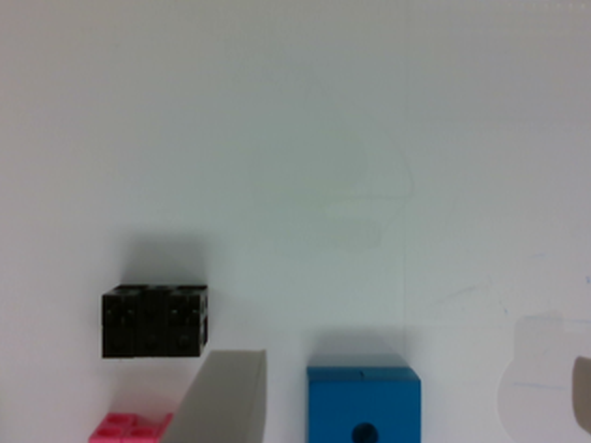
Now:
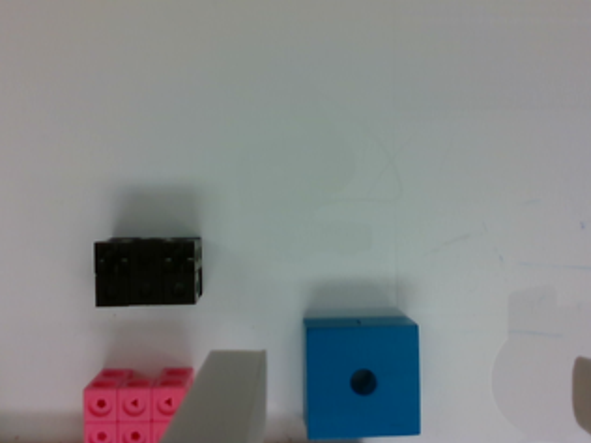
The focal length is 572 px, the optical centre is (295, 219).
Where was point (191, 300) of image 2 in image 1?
[196, 352]
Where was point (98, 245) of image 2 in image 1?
[105, 298]
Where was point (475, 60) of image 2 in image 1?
[483, 114]
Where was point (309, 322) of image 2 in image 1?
[312, 373]
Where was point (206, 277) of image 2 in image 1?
[211, 326]
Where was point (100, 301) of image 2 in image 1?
[106, 352]
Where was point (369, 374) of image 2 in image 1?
[371, 428]
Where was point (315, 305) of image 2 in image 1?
[319, 354]
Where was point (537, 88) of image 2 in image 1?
[545, 143]
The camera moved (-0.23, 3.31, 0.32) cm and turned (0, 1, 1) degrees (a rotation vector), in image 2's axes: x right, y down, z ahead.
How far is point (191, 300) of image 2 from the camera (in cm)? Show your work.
In image 1: (196, 352)
Lens distortion: small
Corrected for the turn = (196, 352) rotated by (0, -1, -1) degrees = (188, 354)
Disparity in y = 354 - 300 = 54 px
Pixels from centre = 354 - 219 = 135 px
Depth = (focal length * move down - pixels from centre * move ahead) / disparity = (572 * 3.31 - 135 * 0.32) / 54 = (1893.32 - 43.2) / 54 = 1850.12 / 54 = 34.3 cm
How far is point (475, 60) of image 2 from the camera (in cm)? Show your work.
In image 1: (483, 114)
Lens distortion: small
Corrected for the turn = (483, 114) rotated by (0, -1, -1) degrees = (470, 111)
Disparity in y = 111 - 60 = 51 px
Pixels from centre = 111 - 219 = -108 px
Depth = (focal length * move down - pixels from centre * move ahead) / disparity = (572 * 3.31 - (-108) * 0.32) / 51 = (1893.32 - (-34.56)) / 51 = 1927.88 / 51 = 37.8 cm
